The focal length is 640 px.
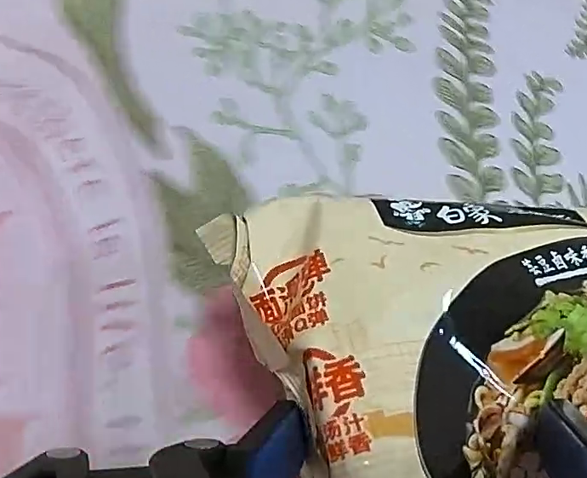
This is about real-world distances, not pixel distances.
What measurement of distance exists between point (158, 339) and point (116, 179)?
7.3 centimetres

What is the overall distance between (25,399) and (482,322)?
164 mm

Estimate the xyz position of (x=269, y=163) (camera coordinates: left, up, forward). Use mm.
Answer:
(11, 33, 279)

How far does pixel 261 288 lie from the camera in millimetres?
164

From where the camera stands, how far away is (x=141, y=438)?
214 mm

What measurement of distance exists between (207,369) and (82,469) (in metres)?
0.138

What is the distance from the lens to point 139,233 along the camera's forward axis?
0.252 meters

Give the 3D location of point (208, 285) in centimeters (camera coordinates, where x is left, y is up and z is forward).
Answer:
(3.3, -1.7, 24.5)

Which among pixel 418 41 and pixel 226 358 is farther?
pixel 418 41

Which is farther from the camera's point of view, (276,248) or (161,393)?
(161,393)

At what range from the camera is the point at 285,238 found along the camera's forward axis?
170 mm

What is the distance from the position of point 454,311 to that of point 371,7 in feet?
0.801

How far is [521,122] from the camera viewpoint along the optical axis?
32.1 centimetres

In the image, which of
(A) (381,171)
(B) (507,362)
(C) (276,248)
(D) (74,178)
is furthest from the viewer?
(A) (381,171)

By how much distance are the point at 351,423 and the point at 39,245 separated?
0.530ft

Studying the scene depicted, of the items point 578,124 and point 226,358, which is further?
point 578,124

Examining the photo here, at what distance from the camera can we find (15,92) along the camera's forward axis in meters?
0.278

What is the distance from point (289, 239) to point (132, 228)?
105 millimetres

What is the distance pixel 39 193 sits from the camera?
0.836ft

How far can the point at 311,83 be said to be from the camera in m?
0.309

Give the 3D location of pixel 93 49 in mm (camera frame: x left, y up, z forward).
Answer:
(102, 92, 296)

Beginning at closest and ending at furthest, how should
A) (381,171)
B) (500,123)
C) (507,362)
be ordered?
(507,362), (381,171), (500,123)

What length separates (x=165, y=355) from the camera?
230 millimetres
